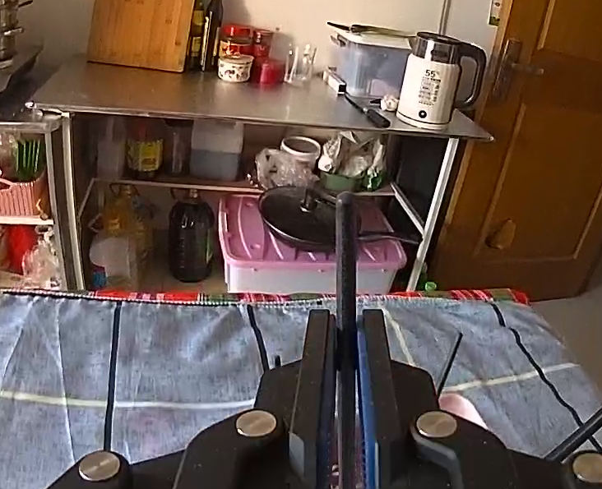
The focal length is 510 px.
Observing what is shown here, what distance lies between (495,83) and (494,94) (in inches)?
1.32

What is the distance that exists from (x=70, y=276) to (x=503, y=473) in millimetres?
1428

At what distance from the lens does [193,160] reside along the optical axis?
153.3 centimetres

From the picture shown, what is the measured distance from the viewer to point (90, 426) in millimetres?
429

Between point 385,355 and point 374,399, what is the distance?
0.015 m

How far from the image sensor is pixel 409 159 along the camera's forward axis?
1.648 meters

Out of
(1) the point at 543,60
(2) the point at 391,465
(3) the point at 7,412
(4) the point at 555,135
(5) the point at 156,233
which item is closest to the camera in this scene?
(2) the point at 391,465

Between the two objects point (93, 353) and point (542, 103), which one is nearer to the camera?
point (93, 353)

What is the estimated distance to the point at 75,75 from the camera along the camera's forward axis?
1.239 meters

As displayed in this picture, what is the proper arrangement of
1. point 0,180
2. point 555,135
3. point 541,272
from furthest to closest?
point 541,272 > point 555,135 > point 0,180

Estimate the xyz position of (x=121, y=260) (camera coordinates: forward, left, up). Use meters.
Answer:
(1.520, 0.563, -0.060)

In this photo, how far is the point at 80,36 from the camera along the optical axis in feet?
4.504

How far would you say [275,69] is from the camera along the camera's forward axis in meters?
1.441

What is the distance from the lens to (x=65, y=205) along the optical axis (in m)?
1.203

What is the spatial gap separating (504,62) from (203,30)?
89.7 cm

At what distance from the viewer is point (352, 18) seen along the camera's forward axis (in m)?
1.507

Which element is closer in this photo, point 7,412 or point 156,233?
point 7,412

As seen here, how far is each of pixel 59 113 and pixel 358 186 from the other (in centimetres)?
95.6

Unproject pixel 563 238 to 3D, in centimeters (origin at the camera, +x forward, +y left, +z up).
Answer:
(176.1, -100.4, 0.5)

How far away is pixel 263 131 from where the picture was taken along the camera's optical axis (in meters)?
1.625

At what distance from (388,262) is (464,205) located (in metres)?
0.340

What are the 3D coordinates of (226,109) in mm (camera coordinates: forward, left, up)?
(1204, 186, 327)

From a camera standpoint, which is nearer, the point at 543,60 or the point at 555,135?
the point at 543,60
